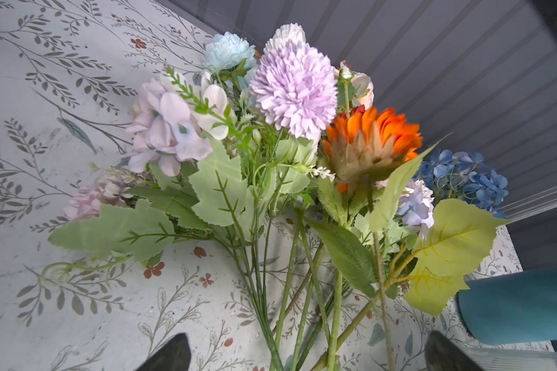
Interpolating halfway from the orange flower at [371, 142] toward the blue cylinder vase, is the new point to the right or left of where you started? right
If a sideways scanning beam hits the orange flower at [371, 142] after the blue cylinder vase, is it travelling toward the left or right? left
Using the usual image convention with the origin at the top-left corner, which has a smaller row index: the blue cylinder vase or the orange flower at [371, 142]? the orange flower
